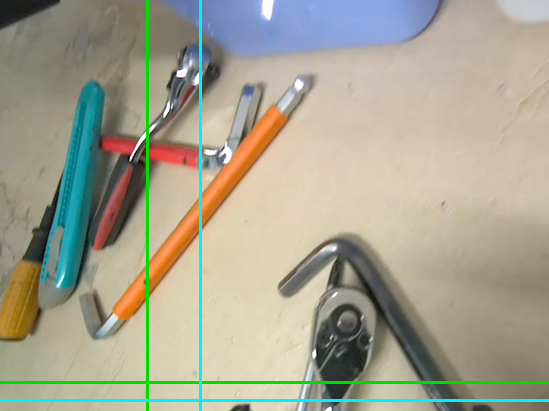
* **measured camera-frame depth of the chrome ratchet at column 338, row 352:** 5.8 inches
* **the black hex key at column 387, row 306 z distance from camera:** 5.9 inches
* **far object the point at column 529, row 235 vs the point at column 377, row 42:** The point at column 377, row 42
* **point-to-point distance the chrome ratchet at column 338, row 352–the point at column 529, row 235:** 3.4 inches
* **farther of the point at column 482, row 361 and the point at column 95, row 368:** The point at column 95, row 368
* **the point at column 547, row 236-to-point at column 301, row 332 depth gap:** 2.4 inches
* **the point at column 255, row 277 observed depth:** 8.1 inches
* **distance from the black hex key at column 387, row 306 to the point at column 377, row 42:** 4.8 inches
